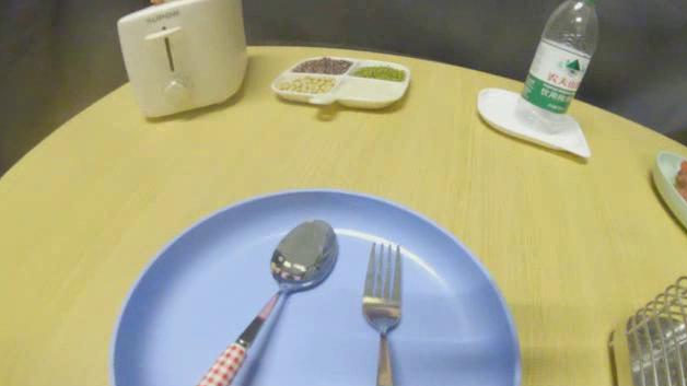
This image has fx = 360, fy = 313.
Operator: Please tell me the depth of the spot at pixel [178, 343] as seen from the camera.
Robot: 16.8 centimeters
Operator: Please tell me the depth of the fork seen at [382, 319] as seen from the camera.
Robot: 18.1 centimeters
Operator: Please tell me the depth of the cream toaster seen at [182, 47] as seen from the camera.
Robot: 32.6 centimeters
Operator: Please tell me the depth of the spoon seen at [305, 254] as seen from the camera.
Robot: 21.3 centimeters
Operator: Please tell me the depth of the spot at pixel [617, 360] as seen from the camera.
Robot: 15.0 centimeters
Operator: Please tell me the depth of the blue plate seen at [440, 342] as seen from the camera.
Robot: 17.1 centimeters
